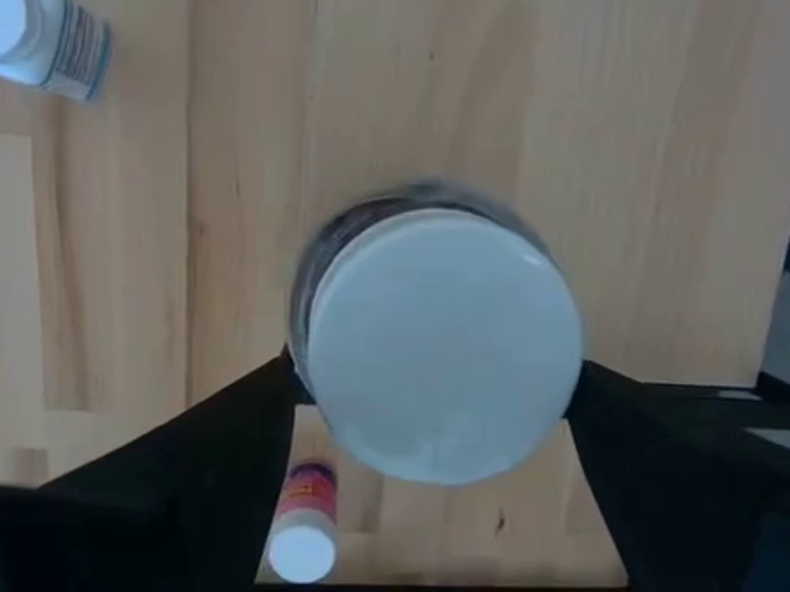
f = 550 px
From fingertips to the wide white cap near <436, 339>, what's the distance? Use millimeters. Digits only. 19
